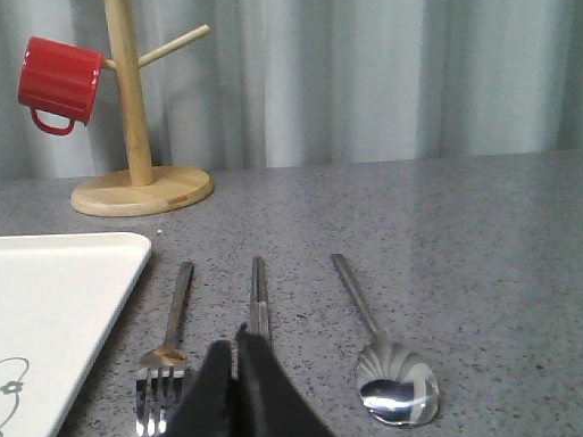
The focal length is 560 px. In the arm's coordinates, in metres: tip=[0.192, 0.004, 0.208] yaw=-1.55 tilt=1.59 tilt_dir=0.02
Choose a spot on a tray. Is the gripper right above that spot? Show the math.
Tray: pixel (5, 298)
Where the gripper would land: below the picture
Error right in the picture ≈ -0.169 m
Error up in the picture ≈ 0.248 m
Picture right, in the arm's axes = (cos(yaw), sin(yaw)) = (cos(-1.55), sin(-1.55)) = (0.021, -1.000)
Picture up, in the arm's axes = (-sin(yaw), cos(yaw)) = (1.000, 0.021)
Move = error right × picture right + error up × picture up = -0.169 × (0.021, -1.000) + 0.248 × (1.000, 0.021) = (0.244, 0.174) m
New position = tip + move = (0.192, 0.004) + (0.244, 0.174) = (0.436, 0.178) m
Distance to move = √(0.244² + 0.174²) = 0.300 m
Lined up (within 0.02 m)? 0.300 ≥ 0.02, so no
